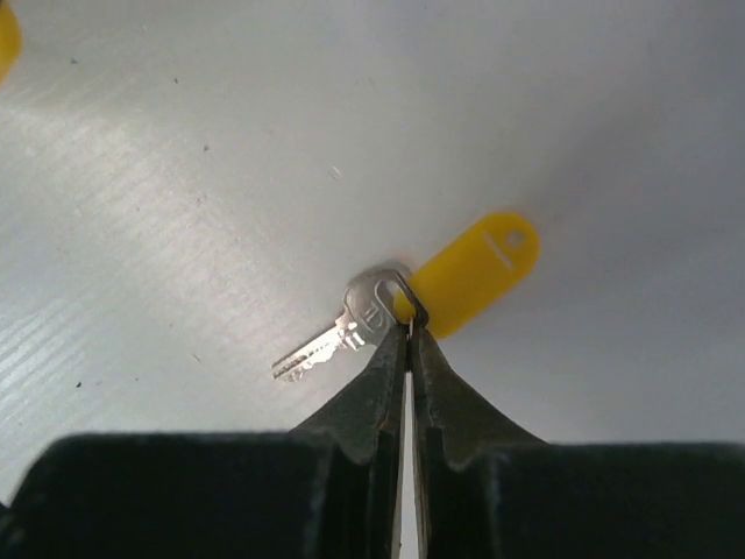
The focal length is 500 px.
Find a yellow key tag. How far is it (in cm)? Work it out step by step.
Location: (487, 259)
Edge pixels: (425, 308), (531, 225)
Apparent span = √((531 − 425)² + (308 − 225)²) = 135 px
True span ≈ 4.0 cm
Depth = focal length × true span ÷ apparent span = 500 × 4.0 ÷ 135 = 14.8 cm
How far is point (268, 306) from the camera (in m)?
0.152
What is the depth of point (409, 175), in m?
0.142
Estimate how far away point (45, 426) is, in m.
0.162
